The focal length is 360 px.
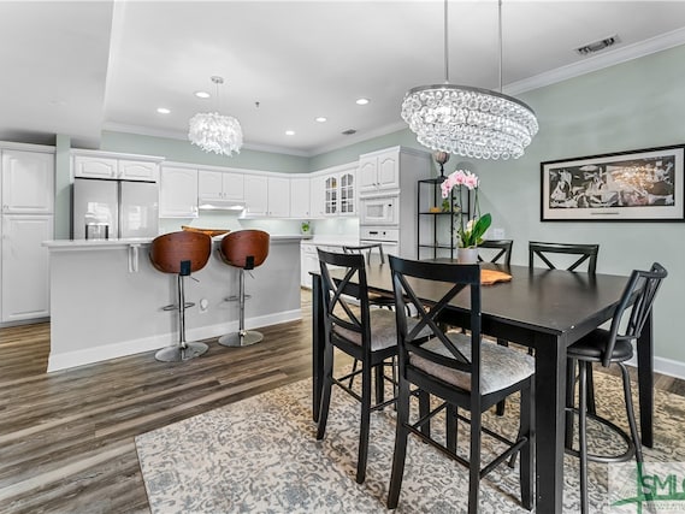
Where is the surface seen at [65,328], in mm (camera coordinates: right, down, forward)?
(-2243, 576, 2967)

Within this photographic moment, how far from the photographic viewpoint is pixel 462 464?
50.5 inches

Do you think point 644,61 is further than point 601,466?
Yes

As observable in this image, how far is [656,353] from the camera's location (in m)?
2.95

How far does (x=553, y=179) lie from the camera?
344 centimetres

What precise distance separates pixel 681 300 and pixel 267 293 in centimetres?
375

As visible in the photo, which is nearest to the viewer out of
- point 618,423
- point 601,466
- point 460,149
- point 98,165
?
point 601,466

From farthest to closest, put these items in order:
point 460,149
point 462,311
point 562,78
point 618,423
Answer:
1. point 562,78
2. point 460,149
3. point 618,423
4. point 462,311

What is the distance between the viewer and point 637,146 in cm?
294

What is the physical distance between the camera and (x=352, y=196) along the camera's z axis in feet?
19.2

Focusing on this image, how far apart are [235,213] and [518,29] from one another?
5091 mm

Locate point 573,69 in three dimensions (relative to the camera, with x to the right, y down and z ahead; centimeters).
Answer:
(210, -171, 327)

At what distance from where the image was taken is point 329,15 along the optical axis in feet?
8.38

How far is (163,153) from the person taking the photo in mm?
5675

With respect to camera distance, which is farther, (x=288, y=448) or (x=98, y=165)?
(x=98, y=165)

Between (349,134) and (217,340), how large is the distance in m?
3.85

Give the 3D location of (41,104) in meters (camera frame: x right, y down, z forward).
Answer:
(-2.76, -1.40, 3.36)

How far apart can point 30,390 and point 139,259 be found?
48.2 inches

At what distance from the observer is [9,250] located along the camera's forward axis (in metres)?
4.18

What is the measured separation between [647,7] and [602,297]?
223 cm

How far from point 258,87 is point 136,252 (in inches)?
83.1

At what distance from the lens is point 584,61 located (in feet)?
10.4

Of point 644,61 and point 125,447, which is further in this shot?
point 644,61
